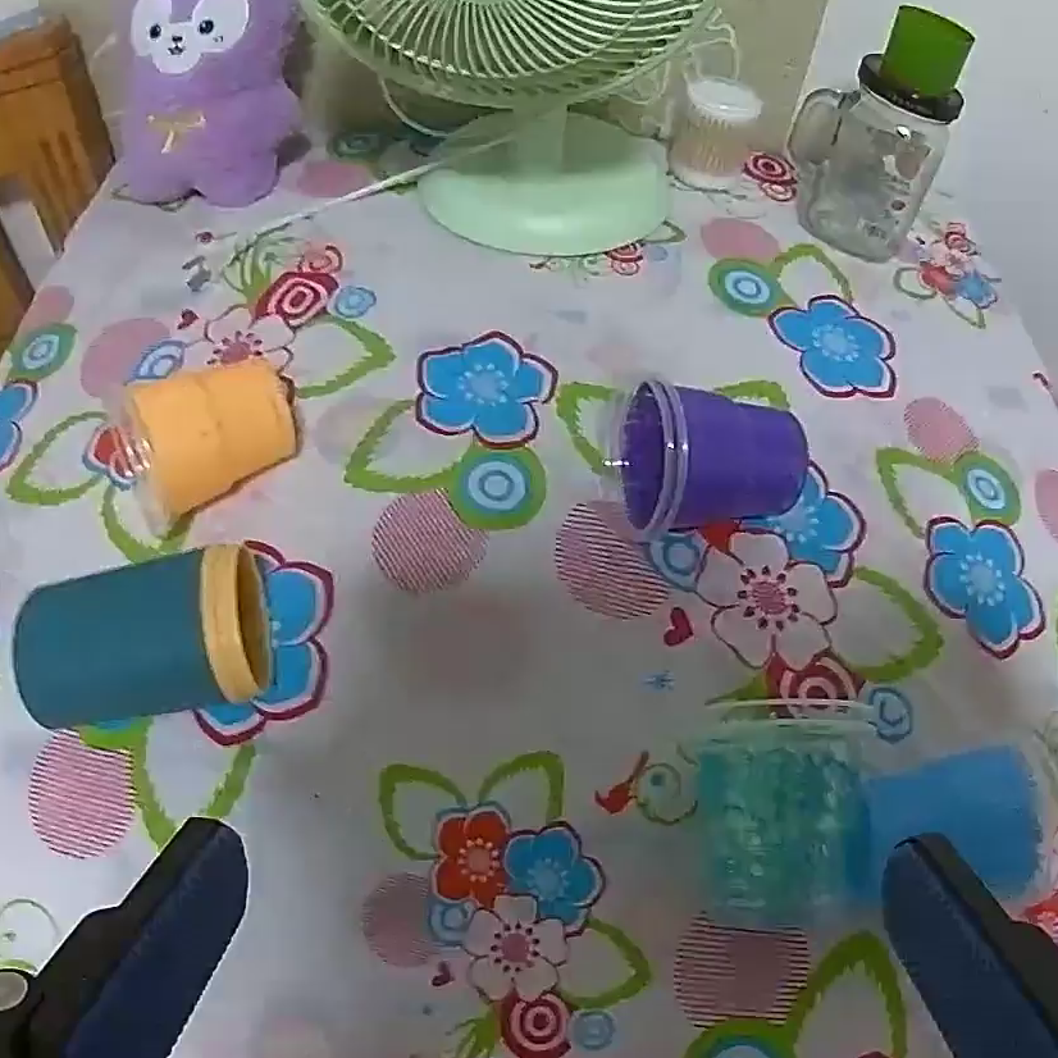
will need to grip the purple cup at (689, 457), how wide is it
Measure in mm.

59

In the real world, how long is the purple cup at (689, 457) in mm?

97

